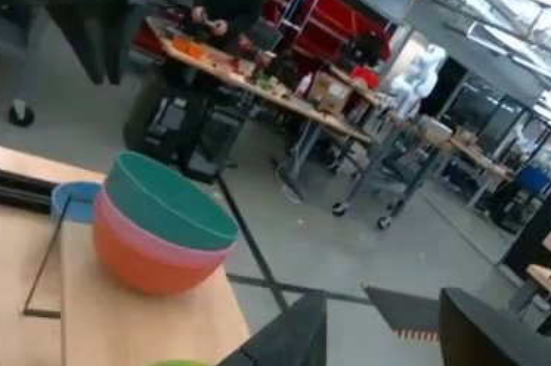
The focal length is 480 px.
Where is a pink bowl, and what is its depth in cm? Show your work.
Location: (144, 239)
Edge pixels: (94, 206), (214, 263)
Apparent span = √((214 - 94)² + (263 - 206)²) = 133 px
Real span ≈ 12.5 cm
Distance from the camera = focal length · real span / apparent span = 480 · 12.5 / 133 = 45.1 cm
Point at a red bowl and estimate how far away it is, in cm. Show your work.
Location: (149, 275)
Edge pixels: (93, 241), (197, 285)
Apparent span = √((197 - 93)² + (285 - 241)²) = 113 px
Real span ≈ 10.7 cm
Distance from the camera = focal length · real span / apparent span = 480 · 10.7 / 113 = 45.5 cm
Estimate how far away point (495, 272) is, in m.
5.10
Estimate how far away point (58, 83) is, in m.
3.31
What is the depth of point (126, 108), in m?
3.60
